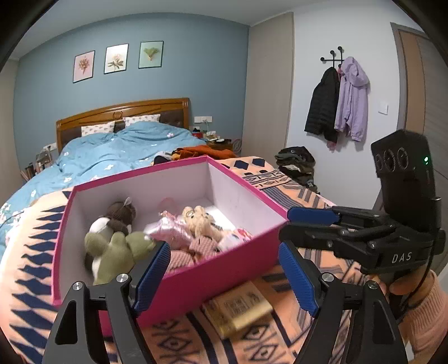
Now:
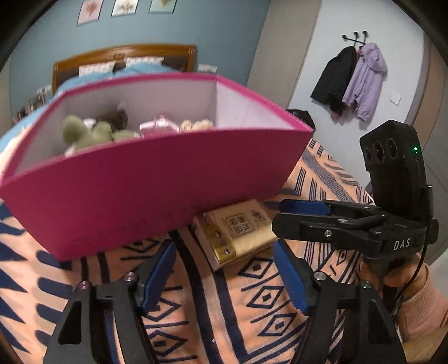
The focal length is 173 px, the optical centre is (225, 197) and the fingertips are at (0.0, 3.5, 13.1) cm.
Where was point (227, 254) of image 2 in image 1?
[229, 330]
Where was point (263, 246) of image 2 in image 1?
[258, 319]
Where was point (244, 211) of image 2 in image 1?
[241, 294]
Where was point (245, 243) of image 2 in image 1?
[242, 320]
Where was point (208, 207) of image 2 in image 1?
[213, 295]
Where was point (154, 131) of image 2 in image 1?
[160, 234]
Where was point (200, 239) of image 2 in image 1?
[210, 318]
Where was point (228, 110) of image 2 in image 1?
[223, 191]
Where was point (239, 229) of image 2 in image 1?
[237, 310]
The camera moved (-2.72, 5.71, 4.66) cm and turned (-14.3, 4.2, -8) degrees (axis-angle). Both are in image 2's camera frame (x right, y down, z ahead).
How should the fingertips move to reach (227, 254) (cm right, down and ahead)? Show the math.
Same point in image 1: (229, 330)
Lens distortion: too large to triangulate
Depth ≈ 13.5 cm
Right of the camera ≈ 0.2 cm
Down from the camera ≈ 4.6 cm
From the fingertips = (right, down, depth) - fingertips = (0.2, 4.6, 13.5) - (0.0, 3.5, 13.1) = (0.2, 1.1, 0.4) cm
Between the fingers? maybe
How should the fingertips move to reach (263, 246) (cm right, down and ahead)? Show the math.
Same point in image 1: (258, 319)
Lens distortion: noticeable, but triangulation still works here
Corrected for the turn = (258, 319) rotated by (14.3, -4.2, 8) degrees = (230, 265)
Shift in x = 230 - 263 = -33 px
Pixels from centre = 230 - 225 = 5 px
Depth = (focal length × move right - pixels from centre × move ahead) / shift = (173 × (-2.72) - 5 × 4.66) / (-33) = (-470.56 - 23.3) / (-33) = -493.86 / (-33) = 15.0 cm
Right of the camera ≈ 3.5 cm
Down from the camera ≈ 4.4 cm
From the fingertips = (right, down, depth) - fingertips = (3.5, 4.4, 15.0) - (0.0, 3.5, 13.1) = (3.5, 0.9, 1.9) cm
Between the fingers? no
